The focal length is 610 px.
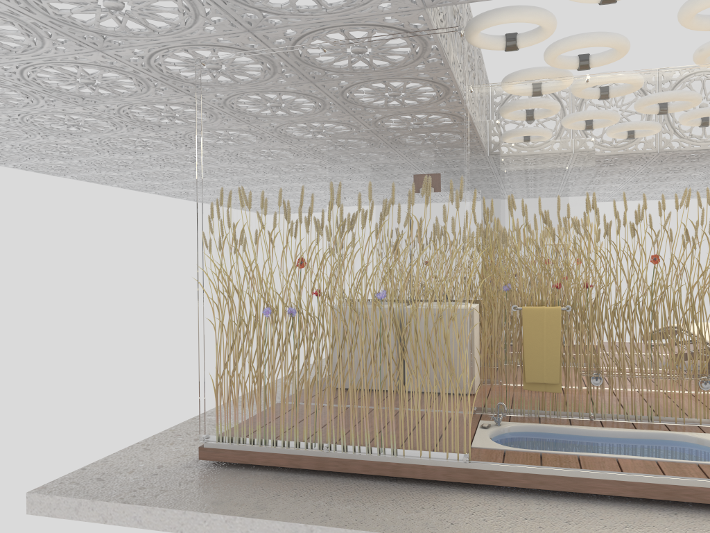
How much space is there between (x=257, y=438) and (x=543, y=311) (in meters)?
2.29

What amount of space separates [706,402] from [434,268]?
238cm

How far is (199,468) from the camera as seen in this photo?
4154 millimetres

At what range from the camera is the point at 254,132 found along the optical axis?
4041 mm

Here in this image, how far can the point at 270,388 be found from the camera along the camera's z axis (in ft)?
13.2

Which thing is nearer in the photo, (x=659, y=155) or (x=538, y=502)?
(x=538, y=502)

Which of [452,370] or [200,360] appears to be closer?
[452,370]

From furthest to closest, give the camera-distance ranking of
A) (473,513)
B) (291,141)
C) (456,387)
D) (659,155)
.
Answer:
(659,155) → (291,141) → (456,387) → (473,513)

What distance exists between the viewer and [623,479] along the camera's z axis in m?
3.44

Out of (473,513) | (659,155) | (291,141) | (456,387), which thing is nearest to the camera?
(473,513)

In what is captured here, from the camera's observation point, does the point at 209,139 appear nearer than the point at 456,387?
No

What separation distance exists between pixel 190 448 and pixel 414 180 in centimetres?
262

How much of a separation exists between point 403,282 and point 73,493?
2.37 m

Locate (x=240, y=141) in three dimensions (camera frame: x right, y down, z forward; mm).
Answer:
(-759, -823, 4068)

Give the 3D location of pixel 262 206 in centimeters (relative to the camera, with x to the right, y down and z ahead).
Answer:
(-61, -39, 403)

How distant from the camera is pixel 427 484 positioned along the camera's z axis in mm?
3791

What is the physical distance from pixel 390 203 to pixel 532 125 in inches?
65.2

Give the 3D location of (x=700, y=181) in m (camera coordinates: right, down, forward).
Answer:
(2.49, -0.61, 4.43)

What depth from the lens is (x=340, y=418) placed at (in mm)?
3882

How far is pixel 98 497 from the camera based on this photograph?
365 centimetres

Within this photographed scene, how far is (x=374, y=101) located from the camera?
3811 millimetres

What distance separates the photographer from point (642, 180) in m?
4.53

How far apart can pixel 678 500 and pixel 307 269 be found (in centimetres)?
249
